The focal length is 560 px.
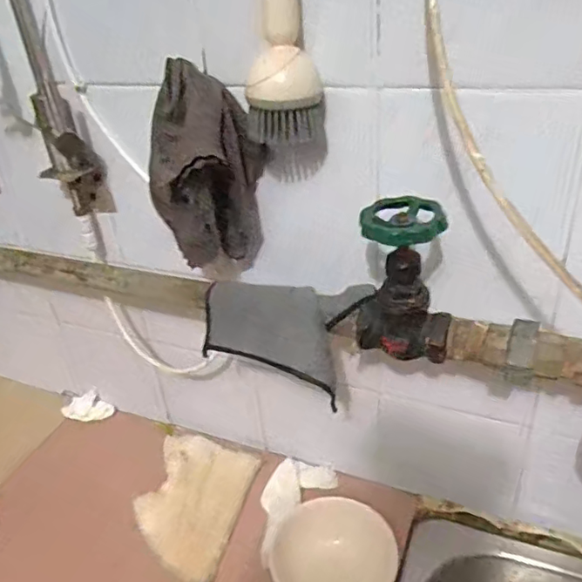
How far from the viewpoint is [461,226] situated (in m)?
0.46

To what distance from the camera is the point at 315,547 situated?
56.3cm

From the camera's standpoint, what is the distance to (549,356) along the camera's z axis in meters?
0.39

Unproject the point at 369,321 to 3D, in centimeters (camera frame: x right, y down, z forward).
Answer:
(6.3, 2.5, 44.7)

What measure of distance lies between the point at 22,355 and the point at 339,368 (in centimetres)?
64.1

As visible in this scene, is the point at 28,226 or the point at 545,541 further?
the point at 28,226

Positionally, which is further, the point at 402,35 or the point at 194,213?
the point at 194,213

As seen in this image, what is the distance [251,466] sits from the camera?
70.5cm

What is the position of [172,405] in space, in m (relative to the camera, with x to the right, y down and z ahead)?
(-0.169, 0.162, 0.790)

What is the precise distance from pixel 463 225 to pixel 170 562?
46.7cm

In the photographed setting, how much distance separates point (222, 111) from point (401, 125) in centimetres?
14.5

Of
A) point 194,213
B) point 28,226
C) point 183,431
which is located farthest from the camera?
point 28,226

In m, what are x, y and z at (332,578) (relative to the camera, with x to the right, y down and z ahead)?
(0.041, 0.283, 0.549)

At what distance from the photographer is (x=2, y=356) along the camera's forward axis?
964 millimetres

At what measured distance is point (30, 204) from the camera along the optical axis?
995 mm

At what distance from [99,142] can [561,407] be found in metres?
0.51

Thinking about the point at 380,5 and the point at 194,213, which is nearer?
the point at 380,5

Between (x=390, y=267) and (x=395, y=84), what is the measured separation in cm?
13.8

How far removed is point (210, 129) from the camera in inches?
17.62

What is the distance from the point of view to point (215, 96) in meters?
0.45

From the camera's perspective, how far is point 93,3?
493 mm

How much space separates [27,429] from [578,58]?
85.0 cm

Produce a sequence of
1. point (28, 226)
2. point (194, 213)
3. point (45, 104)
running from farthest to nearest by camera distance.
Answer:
point (28, 226) → point (45, 104) → point (194, 213)
